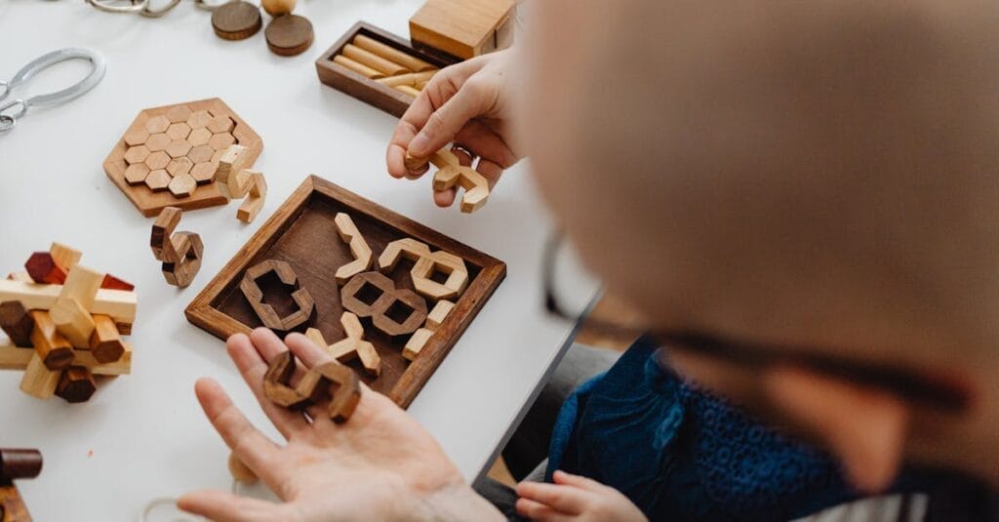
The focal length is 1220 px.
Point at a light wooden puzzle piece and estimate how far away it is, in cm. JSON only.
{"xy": [426, 268], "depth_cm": 85.7}
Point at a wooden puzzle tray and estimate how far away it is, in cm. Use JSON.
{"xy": [318, 269], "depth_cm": 86.6}
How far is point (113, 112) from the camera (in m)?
0.95
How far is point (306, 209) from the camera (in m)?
0.90
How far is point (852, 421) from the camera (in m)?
0.53
